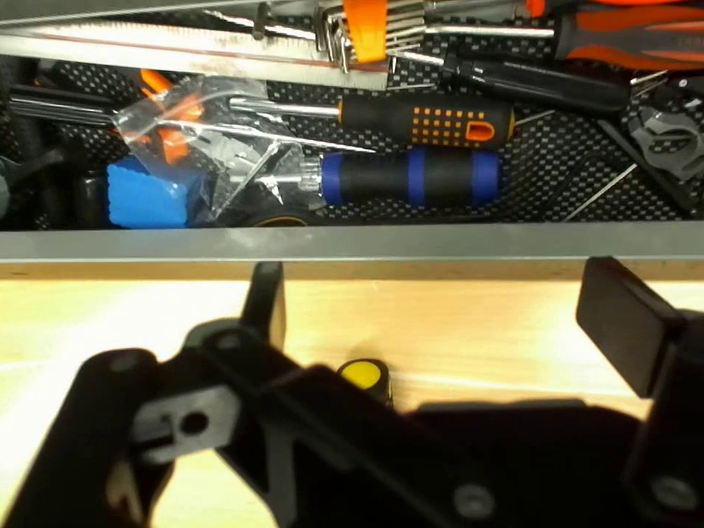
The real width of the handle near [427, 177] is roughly 3.8 cm.
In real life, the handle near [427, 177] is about 13.0 cm long.
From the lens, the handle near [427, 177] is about 38.8 cm away.
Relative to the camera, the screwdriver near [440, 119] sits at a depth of 37.7 cm.
